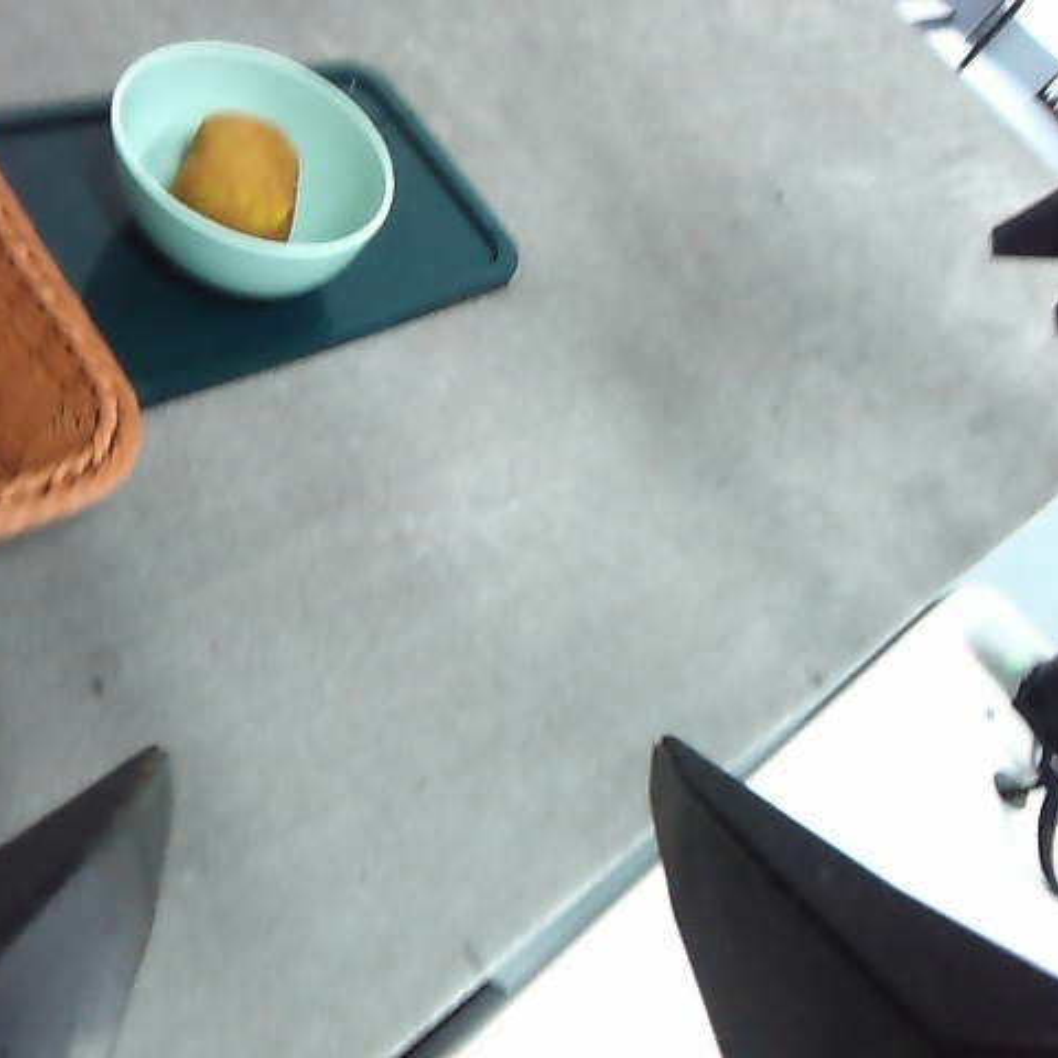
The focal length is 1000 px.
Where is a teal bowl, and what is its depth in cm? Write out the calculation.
Position in the image: (170, 87)
Edges: (129, 66), (353, 258)
Size in the image = sqrt((353 - 129)^2 + (258 - 66)^2) = 295 px
Real size: about 12.3 cm
Depth = focal length * real size / size in the image = 1000 * 12.3 / 295 = 41.7 cm
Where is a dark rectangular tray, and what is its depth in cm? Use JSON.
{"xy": [181, 336], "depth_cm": 43.4}
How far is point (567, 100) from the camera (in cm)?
64.2
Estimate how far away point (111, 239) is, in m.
0.447
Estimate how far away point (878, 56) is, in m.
0.846
